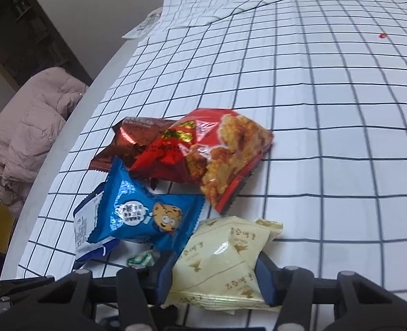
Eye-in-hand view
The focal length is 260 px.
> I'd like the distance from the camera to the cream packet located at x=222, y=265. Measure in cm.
12.2 centimetres
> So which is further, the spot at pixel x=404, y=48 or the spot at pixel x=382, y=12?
the spot at pixel x=382, y=12
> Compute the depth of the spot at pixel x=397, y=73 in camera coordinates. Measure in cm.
24.6 centimetres
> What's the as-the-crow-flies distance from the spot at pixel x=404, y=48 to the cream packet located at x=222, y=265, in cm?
40.5 centimetres
